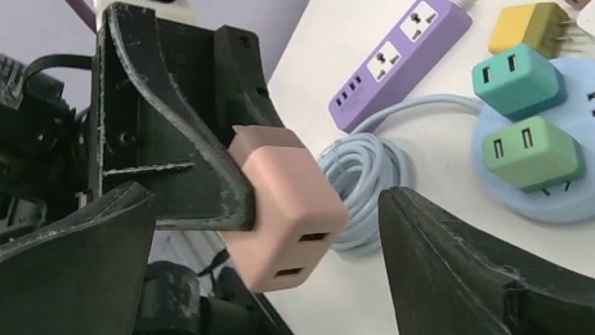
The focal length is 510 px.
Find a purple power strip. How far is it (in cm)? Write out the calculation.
Location: (435, 22)
Edge pixels: (341, 128), (452, 3)
Apparent size = sqrt((452 - 341)^2 + (128 - 3)^2) = 167 px
Actual size ≈ 15.3 cm
Depth = focal length * actual size / apparent size = 510 * 15.3 / 167 = 46.7 cm
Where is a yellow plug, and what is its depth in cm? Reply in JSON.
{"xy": [536, 25], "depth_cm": 36.7}
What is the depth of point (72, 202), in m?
0.326
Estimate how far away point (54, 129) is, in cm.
30.3
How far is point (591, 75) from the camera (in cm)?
31.6
